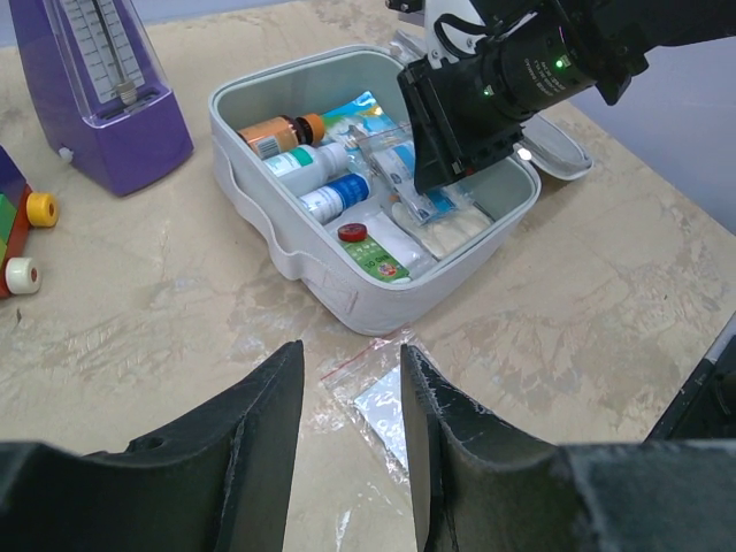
the medicine kit located at (380,265) offset from gripper (L/R): 1.3 cm right
gripper tip distance to the toy car: 34.4 cm
end effector approach distance the medicine kit located at (380,265): 17.5 cm
